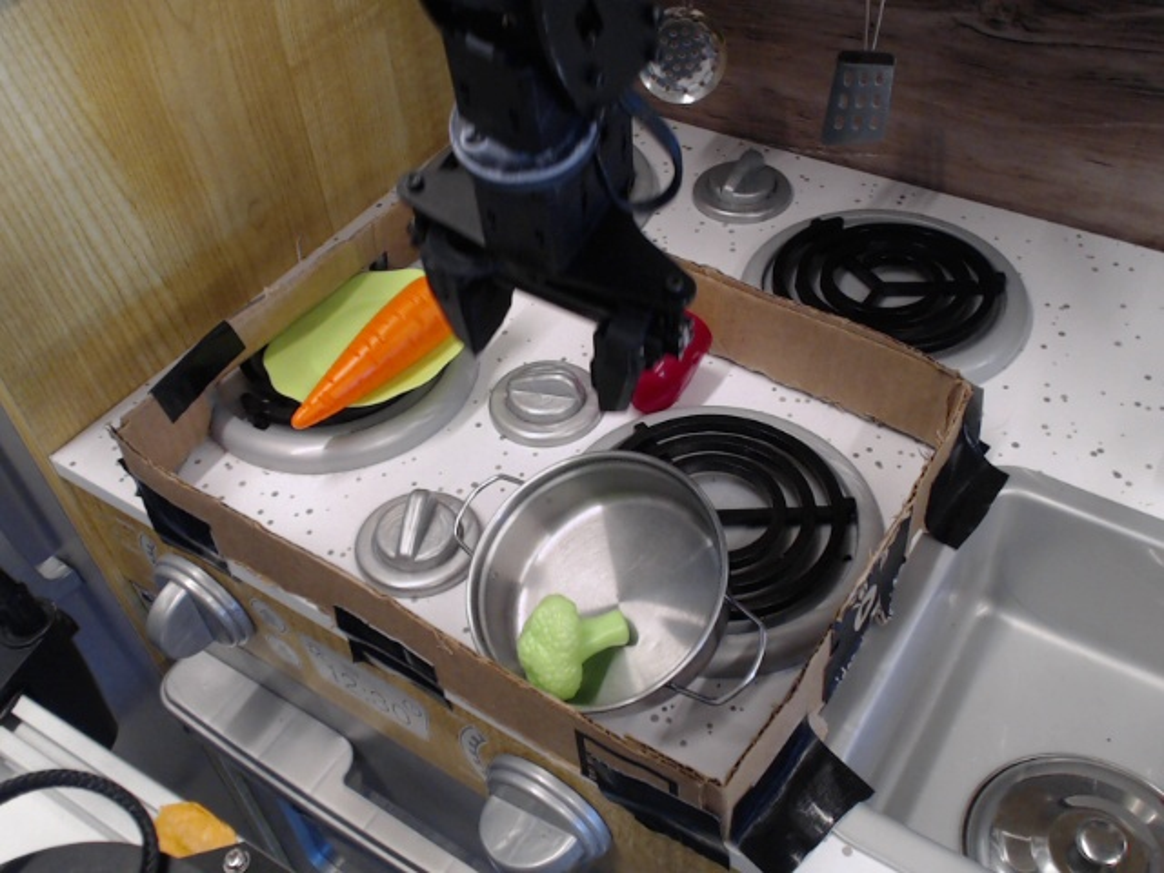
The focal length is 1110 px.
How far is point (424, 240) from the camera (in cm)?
35.3
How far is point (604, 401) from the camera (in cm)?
36.8
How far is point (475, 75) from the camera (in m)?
0.273
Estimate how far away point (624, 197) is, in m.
0.338
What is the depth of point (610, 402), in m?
0.367
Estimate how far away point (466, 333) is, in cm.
38.2
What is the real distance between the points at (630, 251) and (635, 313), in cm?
1.8
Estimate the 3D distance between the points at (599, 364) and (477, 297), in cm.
5.4
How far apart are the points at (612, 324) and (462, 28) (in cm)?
10.1
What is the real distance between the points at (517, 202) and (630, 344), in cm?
5.4
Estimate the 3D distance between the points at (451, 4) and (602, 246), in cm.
8.6
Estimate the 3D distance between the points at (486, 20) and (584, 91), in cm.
2.9
